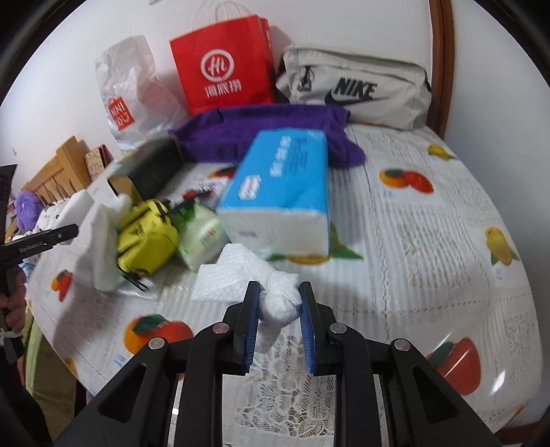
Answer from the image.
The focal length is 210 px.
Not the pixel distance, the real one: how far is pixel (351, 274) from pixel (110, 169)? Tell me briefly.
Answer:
Taking depth into account, pixel (351, 274) and pixel (110, 169) are 0.63 meters apart.
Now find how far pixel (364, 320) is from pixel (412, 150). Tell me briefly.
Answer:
As the crow flies, pixel (412, 150) to pixel (364, 320) is 0.32 meters.
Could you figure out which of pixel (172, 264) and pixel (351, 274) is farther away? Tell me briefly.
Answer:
Of pixel (172, 264) and pixel (351, 274), the more remote from the camera is pixel (172, 264).
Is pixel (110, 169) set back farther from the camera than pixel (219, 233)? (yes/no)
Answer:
Yes.
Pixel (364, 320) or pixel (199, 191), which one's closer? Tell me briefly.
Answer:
Between pixel (199, 191) and pixel (364, 320), the lens is nearest to pixel (364, 320).
